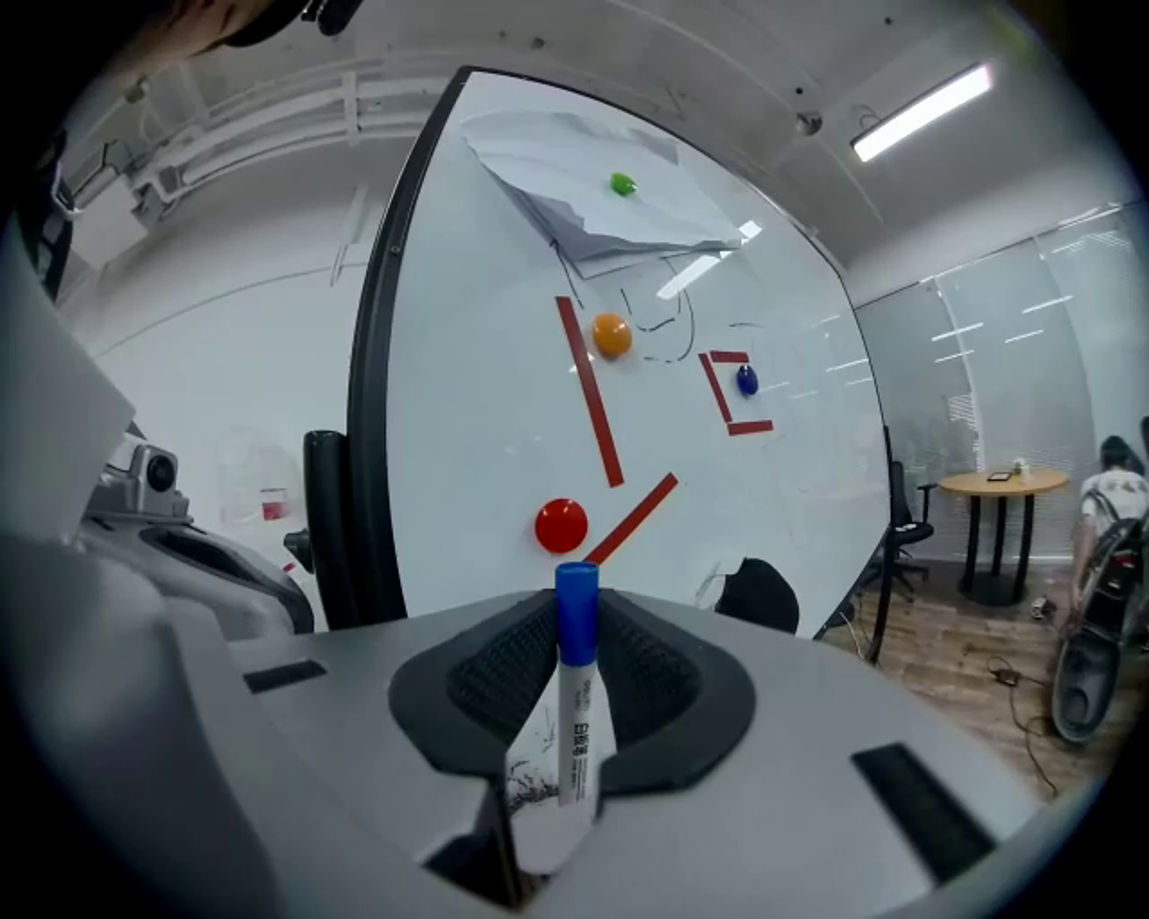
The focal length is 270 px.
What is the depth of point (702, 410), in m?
0.208
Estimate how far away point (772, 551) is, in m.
0.234
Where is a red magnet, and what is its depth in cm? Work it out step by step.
Pixel: (559, 525)
Opposite edges: (542, 545), (581, 506)
Size in pixels = √((581 − 542)² + (545 − 506)²) = 55 px
Actual size ≈ 3.0 cm
Distance from the camera = focal length × actual size / size in pixels = 270 × 3.0 / 55 = 14.7 cm
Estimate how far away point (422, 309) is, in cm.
13.2
